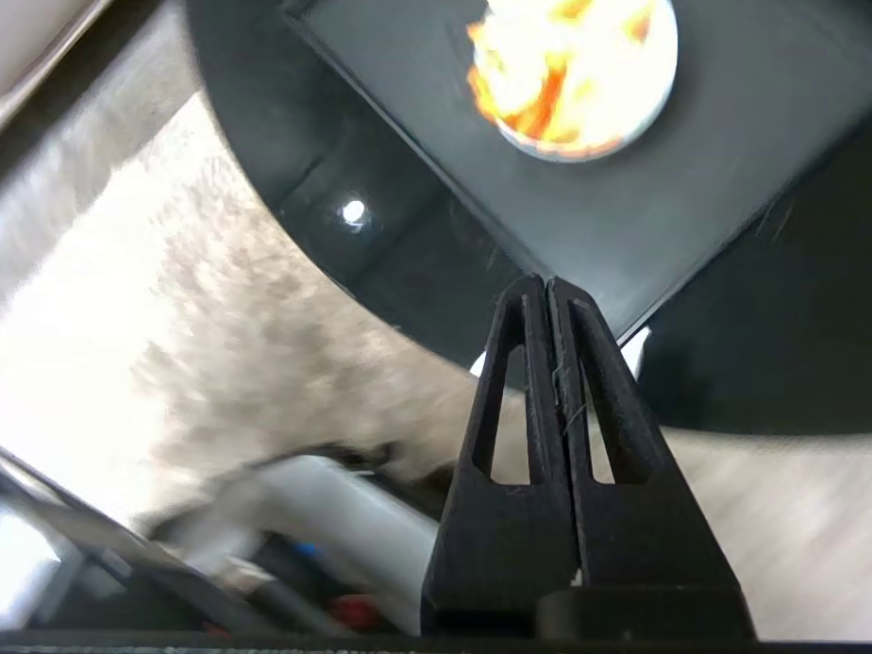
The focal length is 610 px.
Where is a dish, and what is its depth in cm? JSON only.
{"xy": [577, 64], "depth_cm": 36.4}
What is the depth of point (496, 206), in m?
0.416
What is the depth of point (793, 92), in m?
0.374
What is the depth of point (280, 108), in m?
0.474
